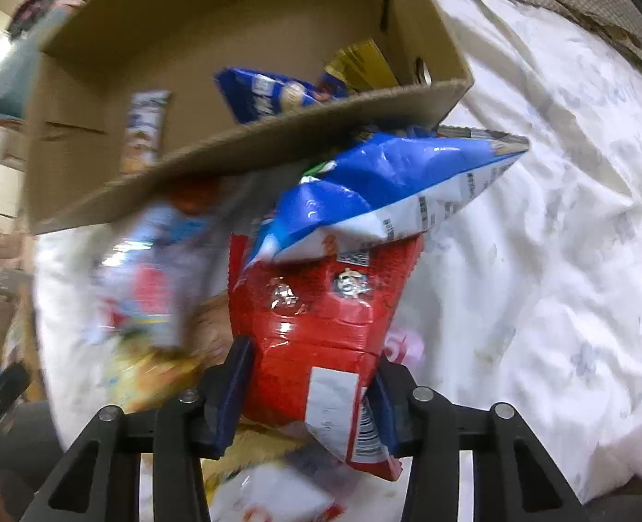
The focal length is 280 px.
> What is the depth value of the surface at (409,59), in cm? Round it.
Around 13 cm.
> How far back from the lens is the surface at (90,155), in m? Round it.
Maybe 0.19 m.
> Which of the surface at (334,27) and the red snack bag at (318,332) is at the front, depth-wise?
The red snack bag at (318,332) is in front.
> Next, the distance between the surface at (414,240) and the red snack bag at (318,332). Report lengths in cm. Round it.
About 5 cm.
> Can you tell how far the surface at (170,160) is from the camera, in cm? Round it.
Roughly 10 cm from the viewpoint.
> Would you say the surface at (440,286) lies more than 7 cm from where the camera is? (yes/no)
yes
